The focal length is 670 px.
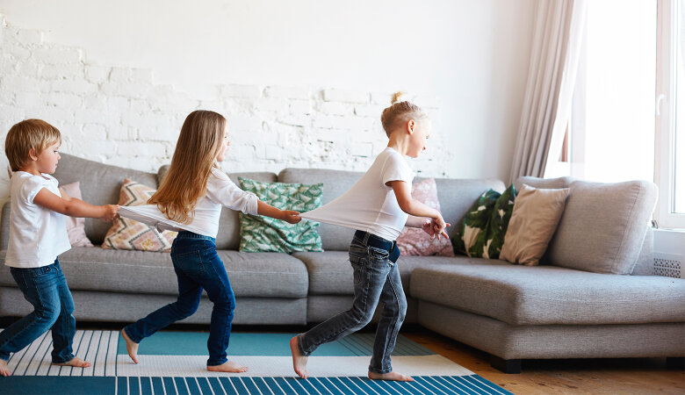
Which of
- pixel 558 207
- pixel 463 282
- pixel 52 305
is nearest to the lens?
pixel 52 305

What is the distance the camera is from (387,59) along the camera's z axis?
455 centimetres

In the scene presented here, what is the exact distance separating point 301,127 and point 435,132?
950 millimetres

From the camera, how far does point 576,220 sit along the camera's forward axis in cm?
342

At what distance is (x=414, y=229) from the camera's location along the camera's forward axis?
12.8ft

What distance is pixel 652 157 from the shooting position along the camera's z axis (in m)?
3.84

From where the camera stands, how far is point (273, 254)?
353 centimetres

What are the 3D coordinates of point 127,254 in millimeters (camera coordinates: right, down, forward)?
(-1025, 275, 3195)

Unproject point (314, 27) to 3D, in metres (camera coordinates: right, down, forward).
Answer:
(-0.18, -1.12, 4.41)

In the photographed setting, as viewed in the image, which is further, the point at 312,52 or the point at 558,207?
the point at 312,52

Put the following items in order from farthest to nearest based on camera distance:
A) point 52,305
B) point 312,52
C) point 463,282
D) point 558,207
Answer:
point 312,52 → point 558,207 → point 463,282 → point 52,305

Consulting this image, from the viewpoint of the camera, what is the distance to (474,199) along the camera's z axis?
13.7 feet

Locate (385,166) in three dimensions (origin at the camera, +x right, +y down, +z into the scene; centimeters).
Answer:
(15, -11, 237)

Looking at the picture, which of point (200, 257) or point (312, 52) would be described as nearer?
point (200, 257)

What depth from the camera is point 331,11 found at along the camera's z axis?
4438 mm

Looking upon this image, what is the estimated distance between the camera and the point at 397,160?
236 cm

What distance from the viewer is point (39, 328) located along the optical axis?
2.30 m

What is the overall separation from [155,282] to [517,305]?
161 cm

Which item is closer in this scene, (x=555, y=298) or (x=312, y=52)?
(x=555, y=298)

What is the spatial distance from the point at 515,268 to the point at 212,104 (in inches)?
84.0

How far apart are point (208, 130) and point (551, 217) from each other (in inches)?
76.4

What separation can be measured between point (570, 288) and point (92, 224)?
2465 mm

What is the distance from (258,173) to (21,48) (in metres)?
1.56
